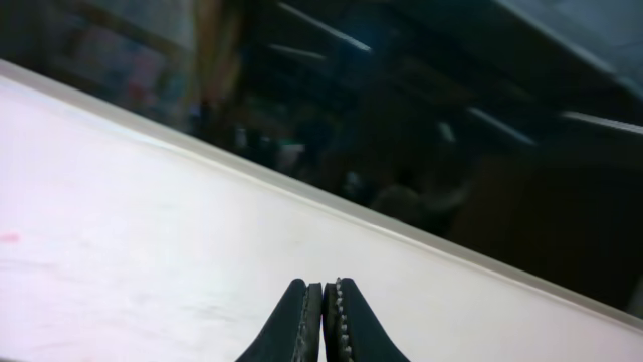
Q: checking depth order, the spot at (284, 52) or the spot at (61, 161) nearer the camera?
A: The spot at (61, 161)
Q: Find the depth of the spot at (187, 301). Round it.
A: Approximately 49 cm
Q: how far away is the spot at (538, 43) from the camera in this shot
Round it.
A: Approximately 92 cm
Q: Is the spot at (26, 176) at a shallower depth than the spot at (320, 72)?
A: Yes
Q: Would you say the spot at (479, 177) lies more than 200 cm from where the camera is?
A: No
